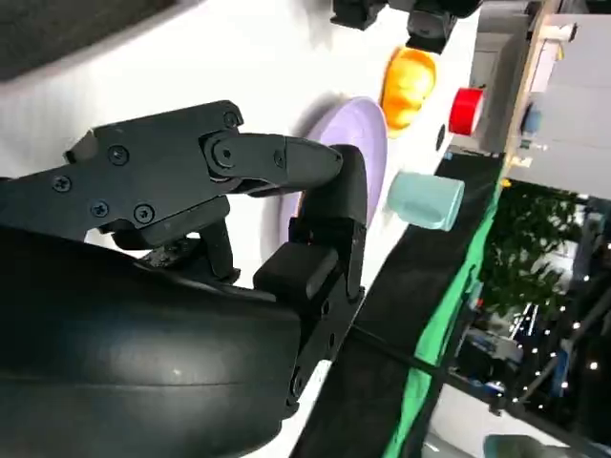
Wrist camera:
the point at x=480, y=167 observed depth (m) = 1.17
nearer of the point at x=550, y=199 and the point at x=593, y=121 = point at x=593, y=121
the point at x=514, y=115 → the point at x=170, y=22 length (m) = 2.17
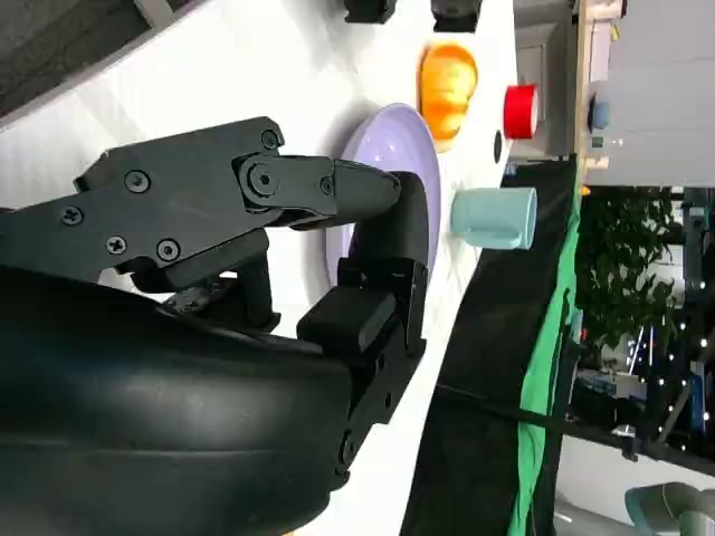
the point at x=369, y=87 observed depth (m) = 0.34
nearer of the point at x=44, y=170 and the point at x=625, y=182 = point at x=44, y=170
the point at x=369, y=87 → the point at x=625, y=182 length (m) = 2.78
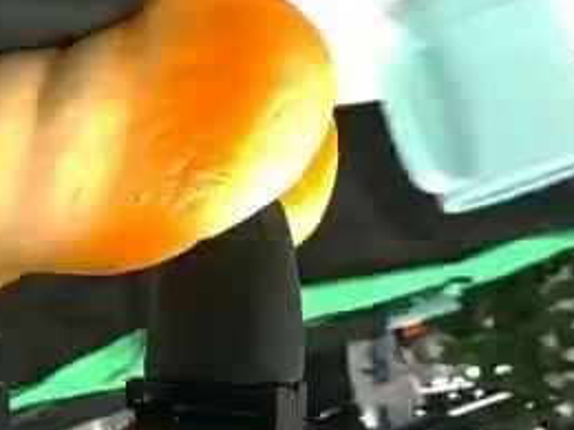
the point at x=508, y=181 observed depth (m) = 0.38
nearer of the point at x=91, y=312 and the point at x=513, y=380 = point at x=91, y=312
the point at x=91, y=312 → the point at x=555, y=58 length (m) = 0.54
